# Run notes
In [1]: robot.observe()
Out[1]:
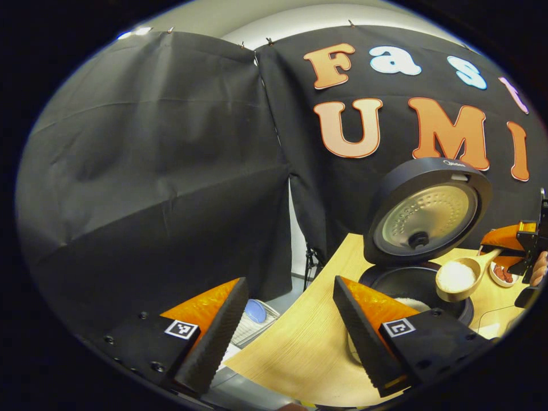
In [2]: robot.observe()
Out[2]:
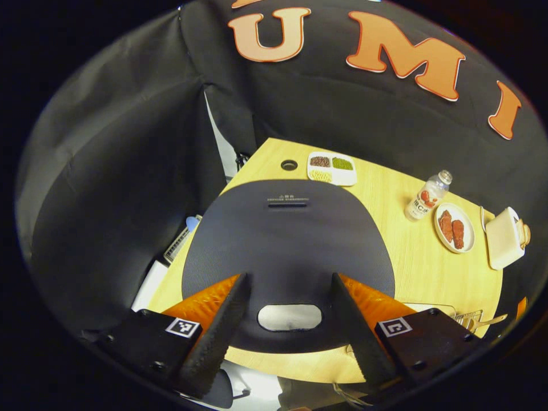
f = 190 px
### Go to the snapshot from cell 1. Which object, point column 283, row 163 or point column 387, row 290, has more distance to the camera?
point column 283, row 163

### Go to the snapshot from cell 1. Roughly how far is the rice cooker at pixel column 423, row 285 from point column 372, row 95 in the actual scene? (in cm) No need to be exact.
about 82 cm

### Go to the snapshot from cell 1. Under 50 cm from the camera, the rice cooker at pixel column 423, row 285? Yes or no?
yes

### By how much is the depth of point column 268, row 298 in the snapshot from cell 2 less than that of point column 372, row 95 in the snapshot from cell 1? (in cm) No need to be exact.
41 cm

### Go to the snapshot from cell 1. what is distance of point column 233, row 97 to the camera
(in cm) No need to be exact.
about 70 cm

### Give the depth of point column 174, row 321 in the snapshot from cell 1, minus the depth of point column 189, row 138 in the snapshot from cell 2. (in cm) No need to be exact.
-74 cm

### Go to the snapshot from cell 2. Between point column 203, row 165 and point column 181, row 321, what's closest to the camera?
point column 181, row 321

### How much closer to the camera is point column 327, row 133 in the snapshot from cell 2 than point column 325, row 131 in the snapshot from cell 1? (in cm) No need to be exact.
21 cm

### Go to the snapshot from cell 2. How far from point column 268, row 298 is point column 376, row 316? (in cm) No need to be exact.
about 11 cm

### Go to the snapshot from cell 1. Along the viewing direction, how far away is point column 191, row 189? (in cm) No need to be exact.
about 56 cm

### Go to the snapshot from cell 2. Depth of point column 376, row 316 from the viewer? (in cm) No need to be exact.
about 7 cm

